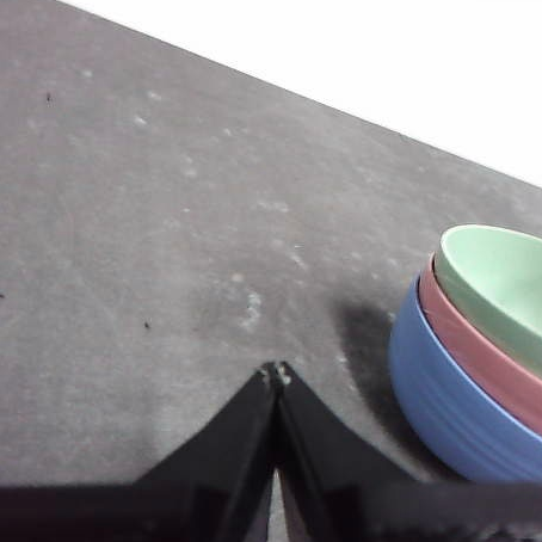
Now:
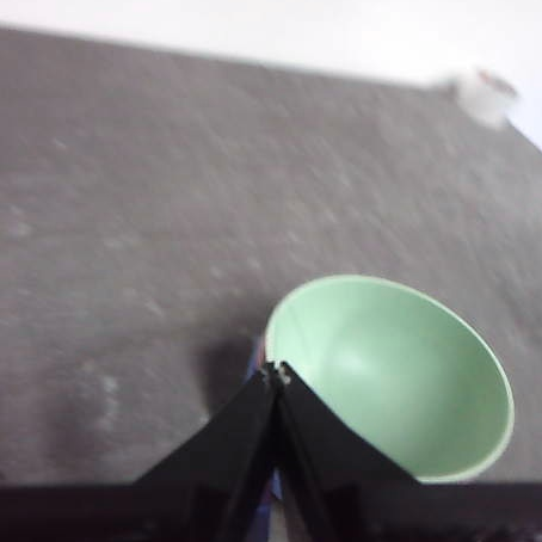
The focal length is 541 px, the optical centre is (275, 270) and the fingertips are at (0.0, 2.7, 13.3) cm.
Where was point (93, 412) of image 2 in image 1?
[237, 313]
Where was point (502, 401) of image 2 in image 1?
out of view
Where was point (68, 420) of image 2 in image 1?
[213, 310]
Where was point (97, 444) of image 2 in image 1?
[237, 336]
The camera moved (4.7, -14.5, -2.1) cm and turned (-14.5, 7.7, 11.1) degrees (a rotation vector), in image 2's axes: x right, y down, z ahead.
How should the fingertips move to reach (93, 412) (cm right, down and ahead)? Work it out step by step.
Match in image 1: (237, 313)
Lens distortion: small
Without the rotation = (237, 313) rotated by (14.5, -7.7, -11.1) degrees = (158, 189)
Disparity in y = 189 - 412 = -223 px
Pixels from centre = 189 - 270 = -81 px
Depth = (focal length * move down - pixels from centre * move ahead) / disparity = (541 * (-14.5) - (-81) * (-2.1)) / (-223) = (-7844.5 - 170.1) / (-223) = -8014.6 / (-223) = 35.9 cm
Right of the camera = (x - centre x) * depth / focal length = (93 - 275) * 35.9 / 541 = -12.1 cm
Down from the camera = (y - centre y) * depth / focal length = (412 - 270) * 35.9 / 541 = 9.4 cm
From the fingertips = (right, down, depth) - fingertips = (-12.1, 9.4, 35.9) - (0.0, 2.7, 13.3) = (-12.1, 6.7, 22.6) cm
If I closed now, would that point be between the fingertips? no
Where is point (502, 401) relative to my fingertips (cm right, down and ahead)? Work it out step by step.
Match in image 1: out of view, so can't triangulate
Depth ≈ 33.0 cm
Right of the camera = (x - centre x) * depth / focal length = (502 - 275) * 33.0 / 541 = 13.8 cm
Down from the camera = (y - centre y) * depth / focal length = (401 - 270) * 33.0 / 541 = 8.0 cm
From the fingertips = (right, down, depth) - fingertips = (13.8, 8.0, 33.0) - (0.0, 2.7, 13.3) = (13.8, 5.3, 19.7) cm
If I closed now, would that point be between the fingertips? no
